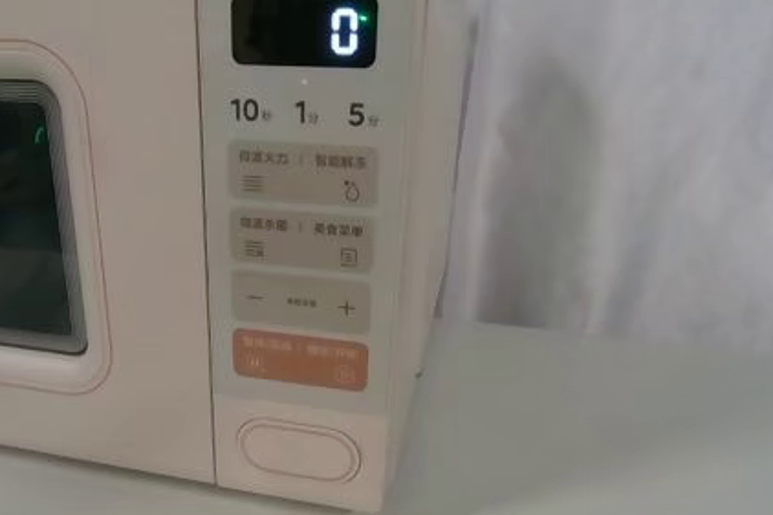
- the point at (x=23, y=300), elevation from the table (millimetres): 96
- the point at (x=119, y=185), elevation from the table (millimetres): 157
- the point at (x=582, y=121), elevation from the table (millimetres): 138
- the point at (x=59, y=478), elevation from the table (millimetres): 0
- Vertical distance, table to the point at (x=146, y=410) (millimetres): 51
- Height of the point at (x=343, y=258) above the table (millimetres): 136
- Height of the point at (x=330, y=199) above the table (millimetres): 159
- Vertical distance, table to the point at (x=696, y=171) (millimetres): 107
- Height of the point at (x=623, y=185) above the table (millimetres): 91
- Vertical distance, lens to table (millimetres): 235
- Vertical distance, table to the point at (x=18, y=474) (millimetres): 0
